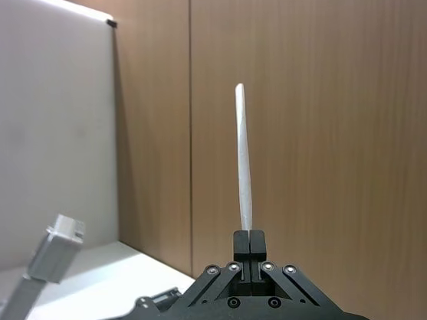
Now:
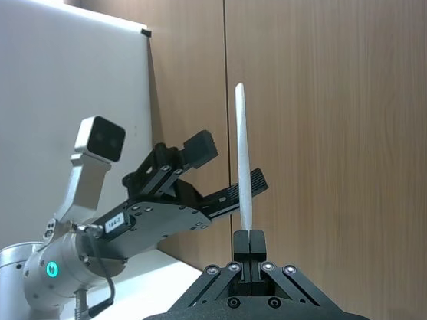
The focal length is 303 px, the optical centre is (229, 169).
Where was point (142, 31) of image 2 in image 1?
[108, 22]
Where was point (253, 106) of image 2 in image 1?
[215, 105]
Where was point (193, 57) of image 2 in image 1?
[159, 53]
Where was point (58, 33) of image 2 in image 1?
[16, 18]
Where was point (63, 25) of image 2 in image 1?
[21, 11]
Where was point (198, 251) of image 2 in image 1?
[160, 244]
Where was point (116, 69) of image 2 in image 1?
[80, 59]
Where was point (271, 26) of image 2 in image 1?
[234, 29]
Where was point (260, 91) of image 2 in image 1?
[221, 91]
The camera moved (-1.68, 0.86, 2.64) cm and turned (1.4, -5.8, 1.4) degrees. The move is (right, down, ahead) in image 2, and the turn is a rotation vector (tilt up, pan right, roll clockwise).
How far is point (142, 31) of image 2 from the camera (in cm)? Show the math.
In image 1: (108, 22)
Lens distortion: small
Corrected for the turn = (108, 22) rotated by (-1.4, 5.8, -1.4) degrees = (140, 38)
Parallax in y = 38 - 31 = 7 px, too small to triangulate
Depth by eye: about 86.7 cm
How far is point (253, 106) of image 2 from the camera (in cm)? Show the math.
In image 1: (215, 105)
Lens distortion: small
Corrected for the turn = (215, 105) rotated by (-1.4, 5.8, -1.4) degrees = (244, 113)
Parallax in x = 244 - 253 = -9 px, too small to triangulate
Depth by eye: about 59.3 cm
